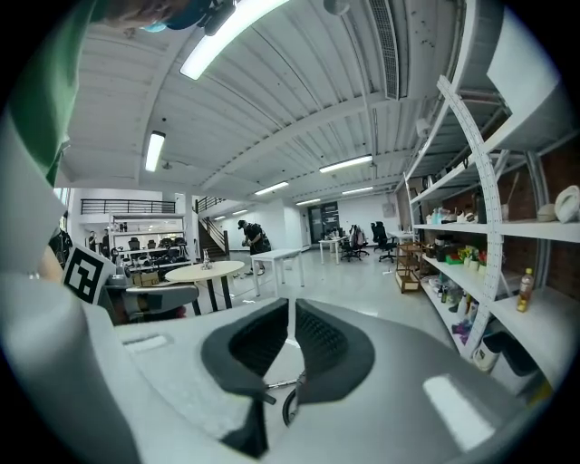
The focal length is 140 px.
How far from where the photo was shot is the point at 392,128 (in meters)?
1.889

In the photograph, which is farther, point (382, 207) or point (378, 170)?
point (382, 207)

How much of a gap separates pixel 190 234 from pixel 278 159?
3.243 meters

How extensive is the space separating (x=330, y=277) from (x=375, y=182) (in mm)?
4044

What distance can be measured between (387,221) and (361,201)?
1345mm

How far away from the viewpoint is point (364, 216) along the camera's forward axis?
504.3 cm

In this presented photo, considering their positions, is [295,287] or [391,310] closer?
[391,310]

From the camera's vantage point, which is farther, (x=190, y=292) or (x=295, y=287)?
(x=295, y=287)

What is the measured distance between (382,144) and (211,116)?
346.4cm

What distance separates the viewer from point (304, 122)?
180.9 cm

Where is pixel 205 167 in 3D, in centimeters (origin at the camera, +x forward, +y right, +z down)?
(284.6, -209.8, -158.7)

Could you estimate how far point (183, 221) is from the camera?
11.202ft

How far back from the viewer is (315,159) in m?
3.226

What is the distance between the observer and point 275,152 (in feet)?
9.244

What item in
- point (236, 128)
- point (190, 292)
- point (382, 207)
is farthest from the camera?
point (382, 207)

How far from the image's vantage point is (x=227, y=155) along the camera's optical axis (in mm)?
2614

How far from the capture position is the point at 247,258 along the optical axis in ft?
17.424

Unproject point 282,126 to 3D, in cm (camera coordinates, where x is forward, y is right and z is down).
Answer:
(198.6, -14.4, -179.9)

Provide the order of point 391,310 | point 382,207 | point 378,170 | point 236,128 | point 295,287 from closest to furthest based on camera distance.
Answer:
1. point 391,310
2. point 236,128
3. point 295,287
4. point 378,170
5. point 382,207

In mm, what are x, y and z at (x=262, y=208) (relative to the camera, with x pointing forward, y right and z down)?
(5354, -1137, -917)

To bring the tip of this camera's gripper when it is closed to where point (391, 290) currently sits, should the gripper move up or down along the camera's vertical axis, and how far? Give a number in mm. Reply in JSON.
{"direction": "down", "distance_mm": 915}

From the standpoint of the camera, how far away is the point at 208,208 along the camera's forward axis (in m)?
4.983

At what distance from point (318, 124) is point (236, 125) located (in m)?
1.326

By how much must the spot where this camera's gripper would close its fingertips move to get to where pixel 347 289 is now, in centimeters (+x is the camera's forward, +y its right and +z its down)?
(211.7, 102.0, 97.9)

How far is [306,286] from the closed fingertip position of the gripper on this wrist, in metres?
2.737

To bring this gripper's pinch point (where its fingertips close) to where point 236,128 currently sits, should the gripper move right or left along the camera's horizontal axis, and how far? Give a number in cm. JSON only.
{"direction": "left", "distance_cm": 89.5}

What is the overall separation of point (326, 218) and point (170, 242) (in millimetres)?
5190
